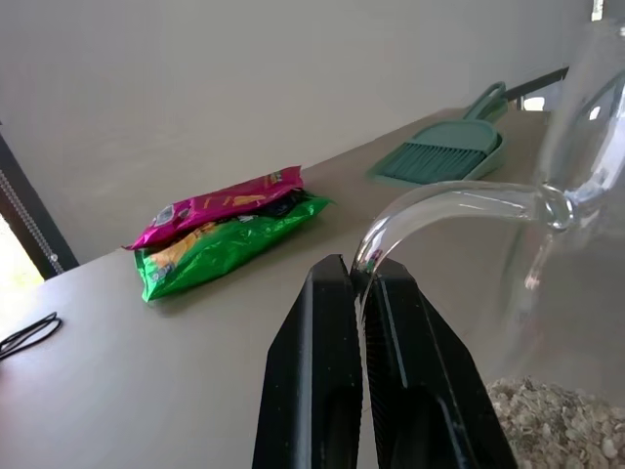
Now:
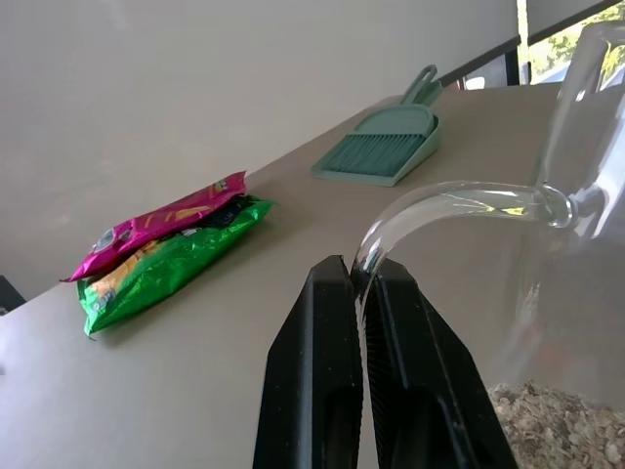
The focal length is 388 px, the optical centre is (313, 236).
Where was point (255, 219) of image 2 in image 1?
[310, 214]
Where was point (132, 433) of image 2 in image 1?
[186, 397]
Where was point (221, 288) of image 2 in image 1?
[272, 276]
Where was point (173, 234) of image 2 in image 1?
[229, 219]
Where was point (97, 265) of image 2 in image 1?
[156, 237]
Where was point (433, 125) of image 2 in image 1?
[495, 143]
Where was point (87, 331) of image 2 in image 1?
[145, 298]
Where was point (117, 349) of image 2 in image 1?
[172, 318]
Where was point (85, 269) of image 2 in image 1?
[145, 240]
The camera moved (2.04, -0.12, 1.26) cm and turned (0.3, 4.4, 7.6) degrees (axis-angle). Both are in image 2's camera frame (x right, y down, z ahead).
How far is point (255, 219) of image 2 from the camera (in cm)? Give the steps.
Match in image 1: (310, 214)
Lens distortion: small
Corrected for the turn = (310, 214) rotated by (-0.3, -4.4, -7.6) degrees = (277, 219)
Parallax in x = 277 - 255 = 22 px
Pixels from centre = 277 - 313 = -36 px
Depth = (focal length × move right - pixels from centre × move ahead) / parallax = (388 × 2.04 - (-36) × 1.26) / 22 = (791.52 - (-45.36)) / 22 = 836.88 / 22 = 38.0 cm
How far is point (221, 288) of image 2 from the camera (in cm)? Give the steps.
Match in image 1: (272, 276)
Lens distortion: small
Corrected for the turn = (272, 276) rotated by (-0.3, -4.4, -7.6) degrees = (248, 286)
Parallax in x = 248 - 221 = 27 px
Pixels from centre = 248 - 313 = -65 px
Depth = (focal length × move right - pixels from centre × move ahead) / parallax = (388 × 2.04 - (-65) × 1.26) / 27 = (791.52 - (-81.9)) / 27 = 873.42 / 27 = 32.3 cm
